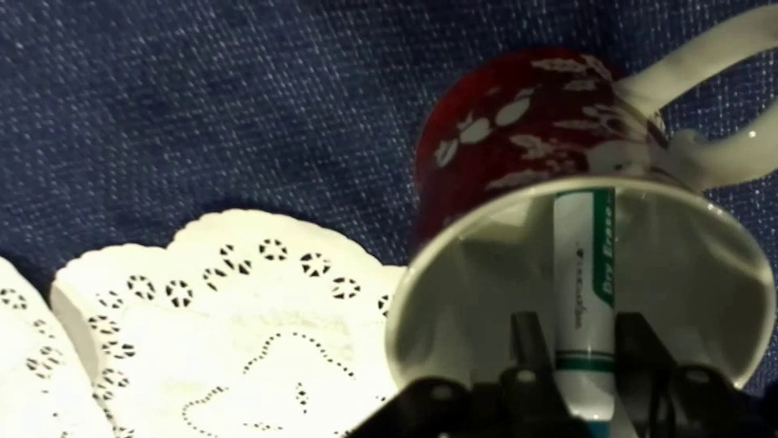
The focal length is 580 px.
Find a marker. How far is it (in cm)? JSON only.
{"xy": [581, 279], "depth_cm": 16.0}
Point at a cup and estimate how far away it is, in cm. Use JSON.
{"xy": [505, 118], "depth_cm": 14.5}
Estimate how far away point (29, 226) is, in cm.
22.3
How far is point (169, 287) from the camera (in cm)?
23.9
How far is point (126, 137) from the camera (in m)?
0.201
